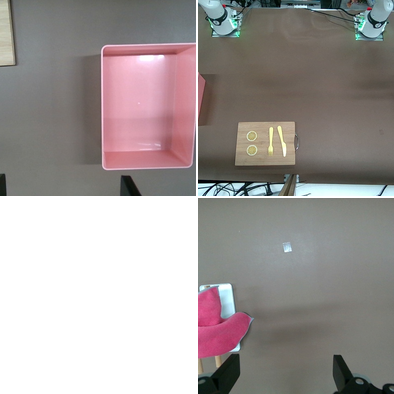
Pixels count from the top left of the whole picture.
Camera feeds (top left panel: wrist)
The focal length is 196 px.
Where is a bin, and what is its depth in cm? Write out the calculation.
Pixel: (185, 102)
Edges: (151, 44), (151, 168)
Size in pixels = 168 - 44 = 124 px
Actual size ≈ 32.6 cm
Distance from the camera = focal length × actual size / size in pixels = 196 × 32.6 / 124 = 51.5 cm
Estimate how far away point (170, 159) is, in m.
0.56
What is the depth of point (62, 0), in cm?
54.7
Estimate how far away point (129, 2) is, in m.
0.55
